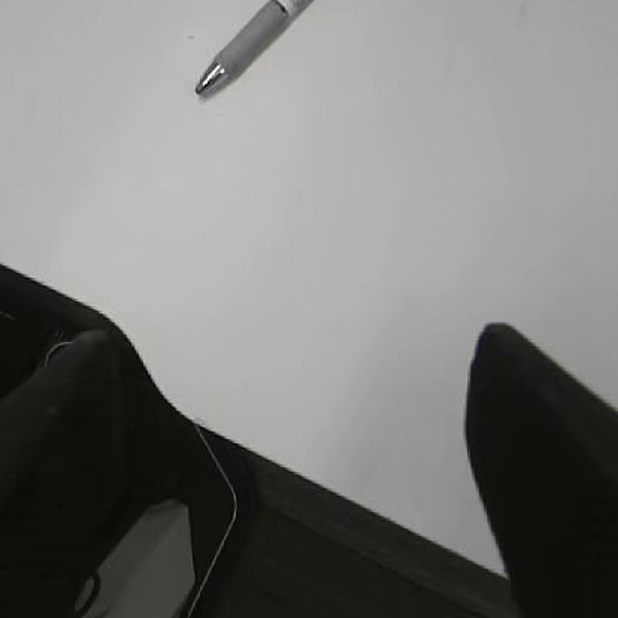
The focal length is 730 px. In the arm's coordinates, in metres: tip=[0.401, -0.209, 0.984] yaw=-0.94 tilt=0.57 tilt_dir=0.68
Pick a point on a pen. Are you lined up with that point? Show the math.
Pen: at (285, 5)
Going straight down, the gripper lands at: (305, 356)
Offset right in the image ≈ -0.007 m
Offset up in the image ≈ 0.155 m
Image right, in the arm's axes = (cos(yaw), sin(yaw)) = (cos(-0.94), sin(-0.94)) = (0.590, -0.808)
Image up, in the arm's axes = (-sin(yaw), cos(yaw)) = (0.808, 0.590)
Move = offset right * image right + offset up * image up = -0.007 * (0.590, -0.808) + 0.155 * (0.808, 0.590) = (0.121, 0.097) m
Goal = tip + move = (0.401, -0.209) + (0.121, 0.097) = (0.522, -0.112) m
Length of the move = sqrt(0.121^2 + 0.097^2) = 0.155 m
Lined up (within 0.02 m)? 0.155 >= 0.02, so no
